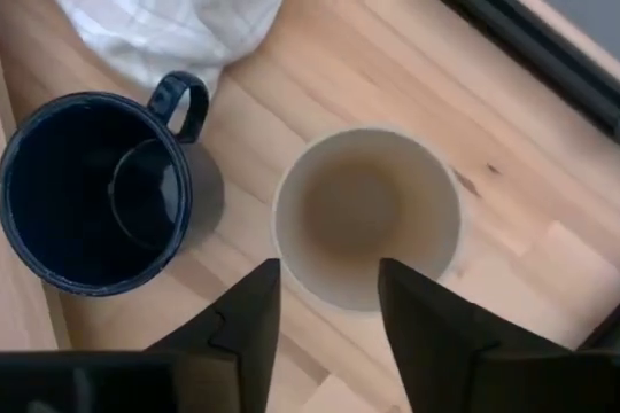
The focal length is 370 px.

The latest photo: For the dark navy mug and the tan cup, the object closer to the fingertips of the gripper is the tan cup.
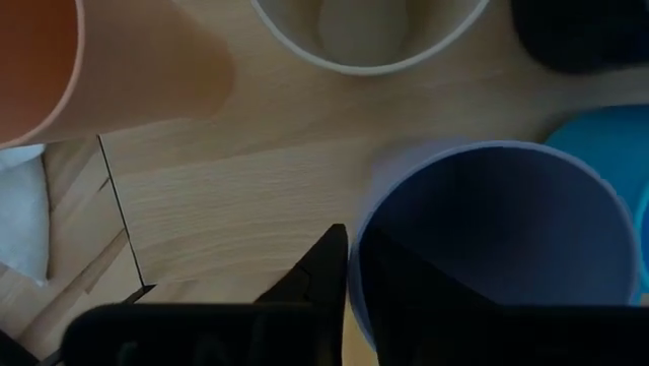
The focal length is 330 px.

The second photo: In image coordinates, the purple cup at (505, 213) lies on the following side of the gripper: right.
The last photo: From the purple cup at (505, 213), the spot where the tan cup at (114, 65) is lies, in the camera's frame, 137 millimeters left, 48 millimeters up and 30 millimeters back.
